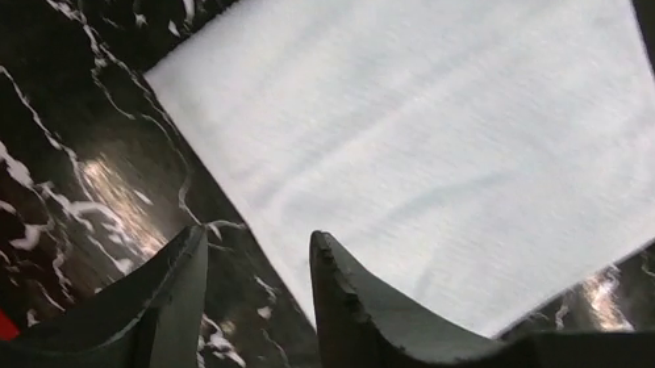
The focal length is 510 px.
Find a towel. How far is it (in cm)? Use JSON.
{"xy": [434, 93], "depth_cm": 27.4}
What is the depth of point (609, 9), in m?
0.275
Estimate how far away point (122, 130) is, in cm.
25.5
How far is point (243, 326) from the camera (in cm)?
29.3
